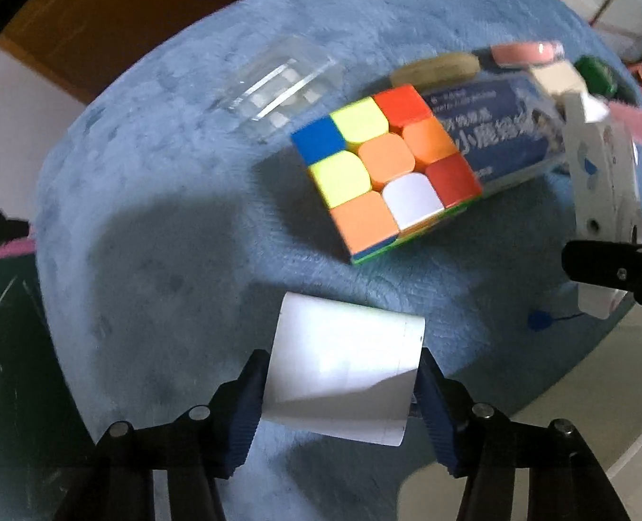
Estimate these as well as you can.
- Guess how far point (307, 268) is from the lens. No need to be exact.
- It's 14cm away.
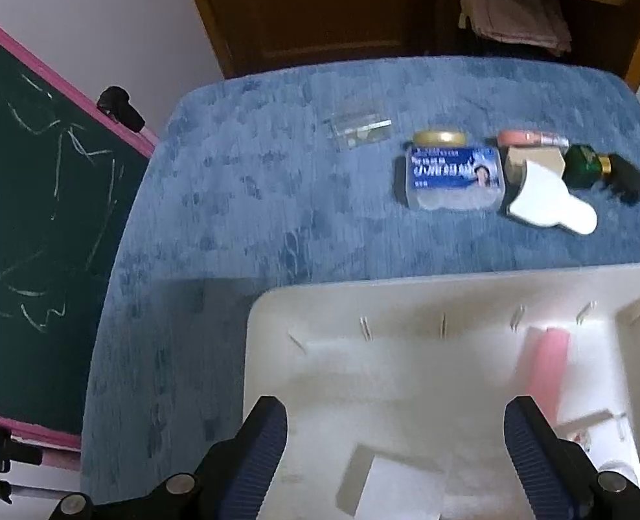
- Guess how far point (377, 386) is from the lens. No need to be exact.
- It's 28cm away.
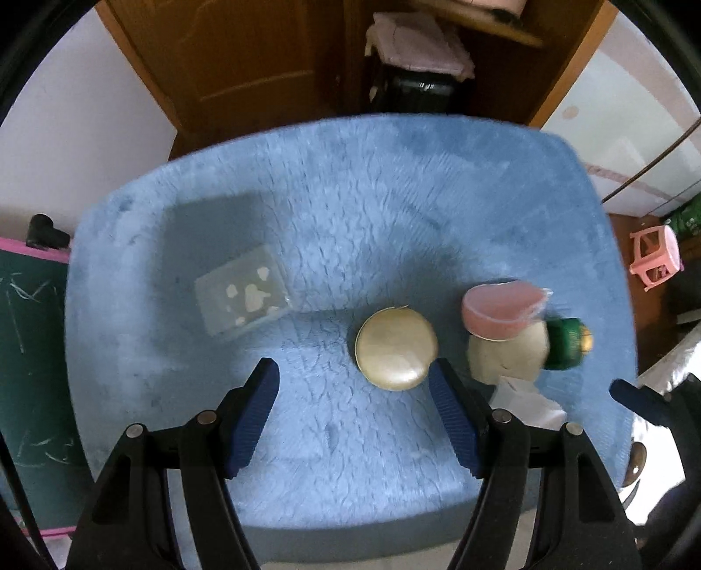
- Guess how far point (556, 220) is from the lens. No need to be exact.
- It's 19cm away.
